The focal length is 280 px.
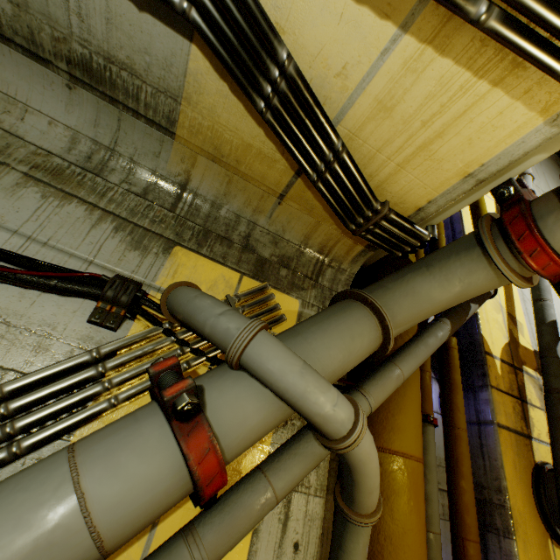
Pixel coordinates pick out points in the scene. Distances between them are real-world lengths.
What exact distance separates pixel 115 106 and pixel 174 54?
2.48 feet

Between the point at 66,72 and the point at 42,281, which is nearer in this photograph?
the point at 42,281

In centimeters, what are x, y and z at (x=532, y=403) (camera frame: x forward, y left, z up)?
(401, -362, -177)

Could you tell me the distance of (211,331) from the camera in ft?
5.34

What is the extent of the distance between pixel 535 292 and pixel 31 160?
670 cm

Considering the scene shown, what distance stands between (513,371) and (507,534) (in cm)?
203

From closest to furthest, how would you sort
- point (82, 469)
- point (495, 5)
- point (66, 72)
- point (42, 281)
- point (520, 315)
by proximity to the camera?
point (82, 469)
point (495, 5)
point (42, 281)
point (66, 72)
point (520, 315)

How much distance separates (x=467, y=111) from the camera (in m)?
1.77

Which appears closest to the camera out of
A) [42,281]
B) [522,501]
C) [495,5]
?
[495,5]

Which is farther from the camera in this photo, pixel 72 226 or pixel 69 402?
pixel 72 226

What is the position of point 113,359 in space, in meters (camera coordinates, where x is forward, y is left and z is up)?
(1.89, 1.12, -0.53)

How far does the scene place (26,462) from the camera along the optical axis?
1.58 m

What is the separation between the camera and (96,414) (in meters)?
1.73

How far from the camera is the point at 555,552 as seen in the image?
3107 mm

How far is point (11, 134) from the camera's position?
2.21 meters

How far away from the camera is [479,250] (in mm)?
2150

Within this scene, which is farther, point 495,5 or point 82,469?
point 495,5

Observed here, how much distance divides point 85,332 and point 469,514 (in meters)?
3.95

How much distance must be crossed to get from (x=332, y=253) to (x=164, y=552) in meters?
2.64

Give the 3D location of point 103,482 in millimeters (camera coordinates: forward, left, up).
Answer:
(1149, 724, -832)

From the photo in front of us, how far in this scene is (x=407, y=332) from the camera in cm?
302

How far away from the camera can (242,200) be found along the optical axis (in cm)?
275

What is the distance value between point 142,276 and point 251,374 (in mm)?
1295
